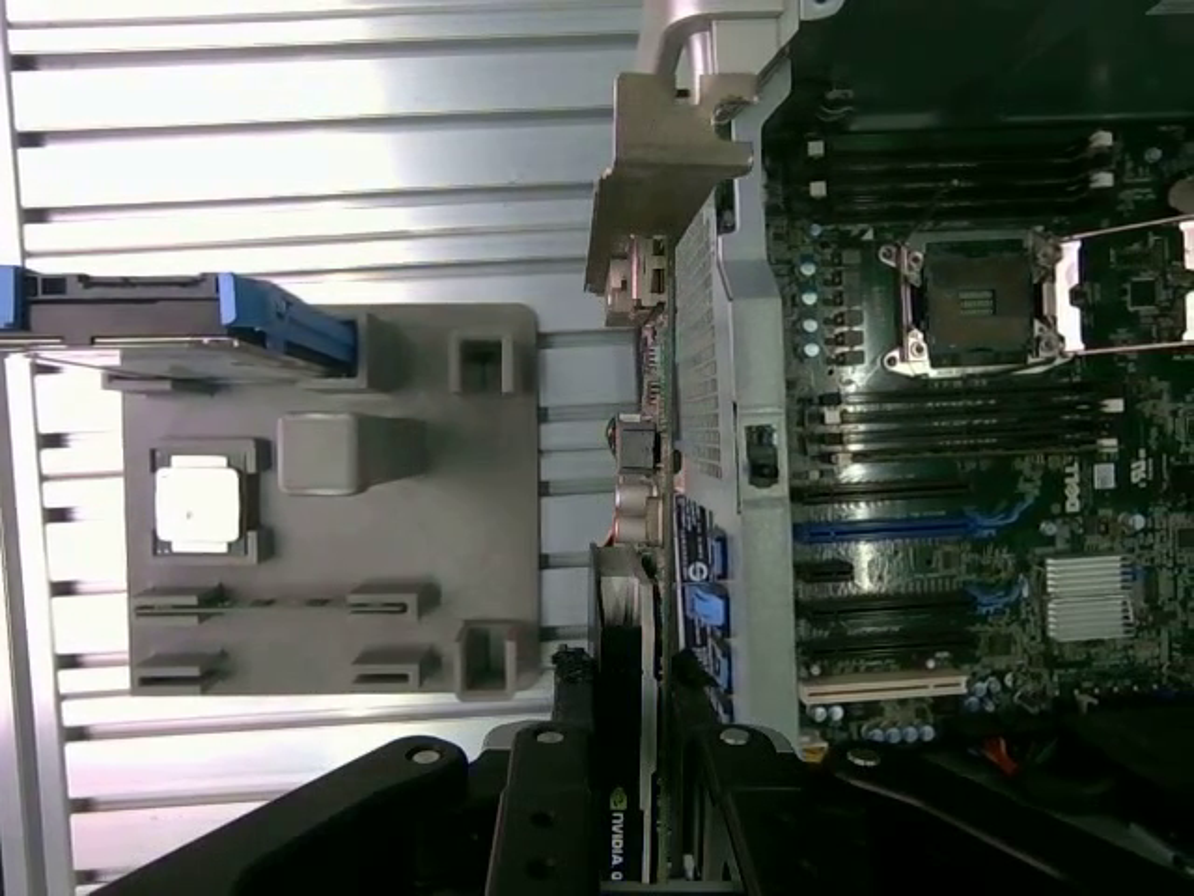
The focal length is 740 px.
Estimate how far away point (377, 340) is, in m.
0.368
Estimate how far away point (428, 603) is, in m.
0.394
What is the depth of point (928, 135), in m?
0.377
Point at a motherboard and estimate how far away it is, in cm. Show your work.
Location: (989, 284)
Edges: (978, 131), (978, 715)
Span in pixels = 715 - 131 = 584 px
Actual span ≈ 30.6 cm
Depth = focal length * actual span / span in pixels = 740 * 30.6 / 584 = 38.8 cm
